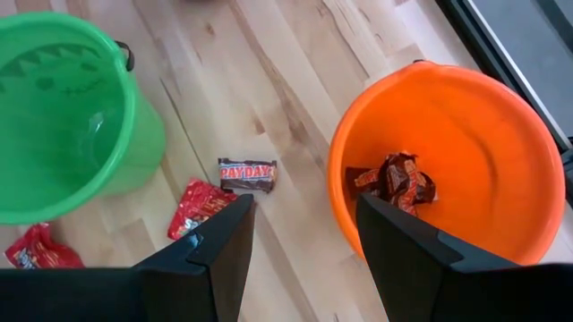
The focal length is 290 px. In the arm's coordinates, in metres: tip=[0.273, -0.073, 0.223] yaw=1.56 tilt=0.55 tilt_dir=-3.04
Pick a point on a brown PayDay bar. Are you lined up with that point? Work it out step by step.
Brown PayDay bar: pixel (248, 174)
Where the gripper would land: (309, 213)
Error right in the image ≈ -0.066 m
Error up in the image ≈ 0.041 m
Image right, in the arm's axes = (cos(yaw), sin(yaw)) = (cos(1.56), sin(1.56)) = (0.011, 1.000)
Image up, in the arm's axes = (-sin(yaw), cos(yaw)) = (-1.000, 0.011)
Move = error right × image right + error up × image up = -0.066 × (0.011, 1.000) + 0.041 × (-1.000, 0.011) = (-0.042, -0.066) m
New position = tip + move = (0.273, -0.073) + (-0.042, -0.066) = (0.231, -0.139) m
Distance to move = √((-0.042)² + (-0.066)²) = 0.078 m
Lined up (within 0.02 m)? 0.078 ≥ 0.02, so no
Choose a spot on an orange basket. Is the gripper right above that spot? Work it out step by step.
Orange basket: pixel (448, 153)
Where the gripper would land: (309, 213)
Error right in the image ≈ 0.139 m
Error up in the image ≈ 0.060 m
Image right, in the arm's axes = (cos(yaw), sin(yaw)) = (cos(1.56), sin(1.56)) = (0.011, 1.000)
Image up, in the arm's axes = (-sin(yaw), cos(yaw)) = (-1.000, 0.011)
Move = error right × image right + error up × image up = 0.139 × (0.011, 1.000) + 0.060 × (-1.000, 0.011) = (-0.058, 0.140) m
New position = tip + move = (0.273, -0.073) + (-0.058, 0.140) = (0.215, 0.067) m
Distance to move = √((-0.058)² + 0.140²) = 0.152 m
Lined up (within 0.02 m)? 0.152 ≥ 0.02, so no
